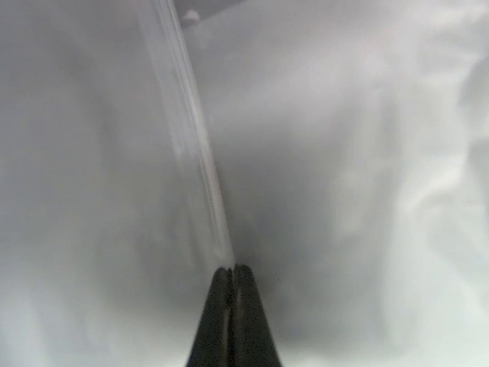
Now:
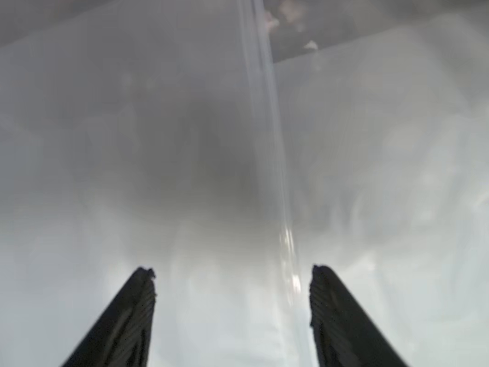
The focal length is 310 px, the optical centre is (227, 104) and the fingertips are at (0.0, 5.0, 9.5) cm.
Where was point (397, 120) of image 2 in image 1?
[304, 103]
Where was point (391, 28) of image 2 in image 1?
out of view
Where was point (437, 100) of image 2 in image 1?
[351, 70]
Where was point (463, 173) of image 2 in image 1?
[393, 165]
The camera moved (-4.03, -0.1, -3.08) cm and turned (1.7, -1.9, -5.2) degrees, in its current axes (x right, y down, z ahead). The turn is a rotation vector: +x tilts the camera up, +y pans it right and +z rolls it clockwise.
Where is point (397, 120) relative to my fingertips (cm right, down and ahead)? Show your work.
Match in image 1: (304, 103)
Lens distortion: small
Without the rotation = (304, 103) rotated by (-1.7, 1.9, 5.2) degrees = (314, 120)
Disparity in x = 314 - 397 = -83 px
Pixels from centre = 314 - 227 = 87 px
Depth = (focal length * move right - pixels from centre * move ahead) / disparity = (310 * (-4.03) - 87 * (-3.08)) / (-83) = (-1249.3 - (-267.96)) / (-83) = -981.34 / (-83) = 11.8 cm
Right of the camera = (x - centre x) * depth / focal length = (397 - 227) * 11.8 / 310 = 6.5 cm
Down from the camera = (y - centre y) * depth / focal length = (120 - 104) * 11.8 / 310 = 0.6 cm
Offset = (right, down, depth) - fingertips = (6.5, 0.6, 11.8) - (0.0, 5.0, 9.5) = (6.5, -4.4, 2.3) cm
Is that point where the fingertips would close? no
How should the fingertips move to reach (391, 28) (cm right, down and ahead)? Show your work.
Match in image 1: out of view, so can't triangulate
Depth ~ 11.8 cm
Right of the camera ~ 6.3 cm
Down from the camera ~ -2.7 cm
Offset = (right, down, depth) - fingertips = (6.3, -2.7, 11.8) - (0.0, 5.0, 9.5) = (6.3, -7.7, 2.3) cm
Is that point where the fingertips would close? no
